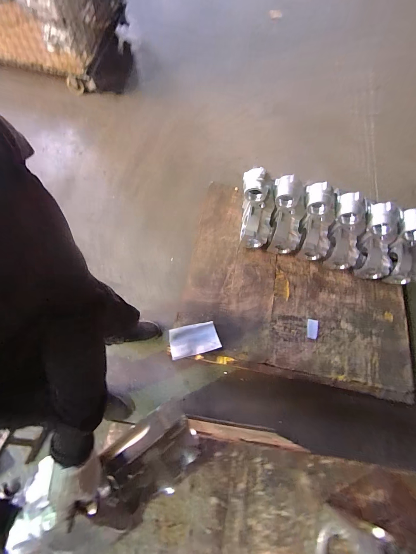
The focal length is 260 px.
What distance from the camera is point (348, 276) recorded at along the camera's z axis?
1.563 m

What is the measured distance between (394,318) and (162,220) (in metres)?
1.527

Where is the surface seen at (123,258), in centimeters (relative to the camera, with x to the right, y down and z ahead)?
(-51.5, -11.5, 158.4)

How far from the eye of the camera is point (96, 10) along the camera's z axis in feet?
6.457

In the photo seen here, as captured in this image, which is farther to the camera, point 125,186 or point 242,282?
point 125,186

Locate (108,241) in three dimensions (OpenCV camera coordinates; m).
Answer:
(-0.618, -0.219, 1.616)

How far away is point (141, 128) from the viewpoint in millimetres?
2145

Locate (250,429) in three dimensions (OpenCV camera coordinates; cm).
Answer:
(20.6, 73.7, 123.3)

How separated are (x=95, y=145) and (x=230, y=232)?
49.87 inches

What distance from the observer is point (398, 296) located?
60.99 inches

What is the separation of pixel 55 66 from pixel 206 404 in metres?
2.471

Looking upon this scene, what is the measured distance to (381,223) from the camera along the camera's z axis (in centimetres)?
131.8

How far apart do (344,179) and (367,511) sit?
8.105 ft

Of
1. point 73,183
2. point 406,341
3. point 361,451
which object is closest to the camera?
point 361,451

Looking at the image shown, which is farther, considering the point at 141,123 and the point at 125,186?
the point at 141,123

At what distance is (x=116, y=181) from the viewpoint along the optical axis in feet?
5.891

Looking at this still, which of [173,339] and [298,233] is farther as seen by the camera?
[298,233]

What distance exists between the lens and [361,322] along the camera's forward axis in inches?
57.73

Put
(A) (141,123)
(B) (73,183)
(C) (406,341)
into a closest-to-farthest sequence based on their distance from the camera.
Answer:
(C) (406,341), (B) (73,183), (A) (141,123)

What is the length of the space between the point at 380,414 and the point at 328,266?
0.940 m

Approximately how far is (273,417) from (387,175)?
230.6 centimetres

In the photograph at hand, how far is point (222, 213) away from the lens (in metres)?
1.673

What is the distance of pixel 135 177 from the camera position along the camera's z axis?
5.991 ft
